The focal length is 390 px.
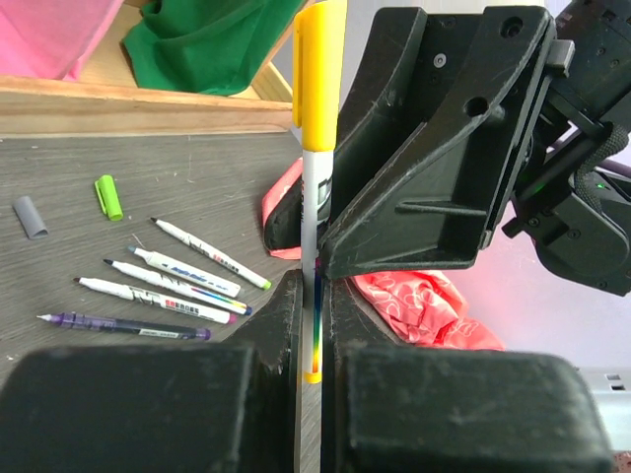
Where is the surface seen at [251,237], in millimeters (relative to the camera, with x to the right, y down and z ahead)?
(-73, 0, 441)

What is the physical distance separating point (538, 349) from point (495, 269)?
14.5 cm

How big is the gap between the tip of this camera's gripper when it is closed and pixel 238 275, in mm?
255

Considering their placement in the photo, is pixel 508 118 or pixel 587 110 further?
pixel 587 110

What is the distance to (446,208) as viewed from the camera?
0.150 metres

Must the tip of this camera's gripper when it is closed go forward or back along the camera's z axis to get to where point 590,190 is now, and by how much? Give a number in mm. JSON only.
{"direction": "forward", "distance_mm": 62}

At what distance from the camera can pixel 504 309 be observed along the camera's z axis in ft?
2.033

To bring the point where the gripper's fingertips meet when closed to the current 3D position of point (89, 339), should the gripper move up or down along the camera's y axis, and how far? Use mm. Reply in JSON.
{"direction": "down", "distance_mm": 53}

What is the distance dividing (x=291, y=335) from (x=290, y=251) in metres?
0.379

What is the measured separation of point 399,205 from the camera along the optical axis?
134 mm

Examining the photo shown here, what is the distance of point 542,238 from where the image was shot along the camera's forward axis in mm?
226

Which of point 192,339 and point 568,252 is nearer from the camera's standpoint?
point 568,252

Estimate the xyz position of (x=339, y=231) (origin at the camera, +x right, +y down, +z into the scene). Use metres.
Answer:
(0.008, -0.002, 0.123)

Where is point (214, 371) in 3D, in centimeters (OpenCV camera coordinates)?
(-0.9, 1.1, 3.3)

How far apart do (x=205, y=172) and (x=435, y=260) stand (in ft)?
1.153

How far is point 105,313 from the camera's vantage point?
279 mm

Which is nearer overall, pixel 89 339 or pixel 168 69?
pixel 89 339

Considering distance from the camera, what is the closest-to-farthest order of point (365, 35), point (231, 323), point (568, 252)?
point (568, 252)
point (231, 323)
point (365, 35)

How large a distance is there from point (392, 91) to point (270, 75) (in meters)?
0.514

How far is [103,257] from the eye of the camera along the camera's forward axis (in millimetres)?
303

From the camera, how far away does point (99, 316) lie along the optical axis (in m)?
0.274

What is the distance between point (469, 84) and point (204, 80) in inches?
15.70

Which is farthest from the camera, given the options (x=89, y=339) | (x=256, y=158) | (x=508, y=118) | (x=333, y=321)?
(x=256, y=158)

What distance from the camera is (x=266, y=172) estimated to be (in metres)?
0.536

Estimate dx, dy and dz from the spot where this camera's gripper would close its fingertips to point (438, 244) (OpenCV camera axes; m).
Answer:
(0.055, -0.014, 0.016)

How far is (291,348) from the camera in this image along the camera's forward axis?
0.254ft

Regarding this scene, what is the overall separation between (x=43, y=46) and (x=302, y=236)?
32.3 cm
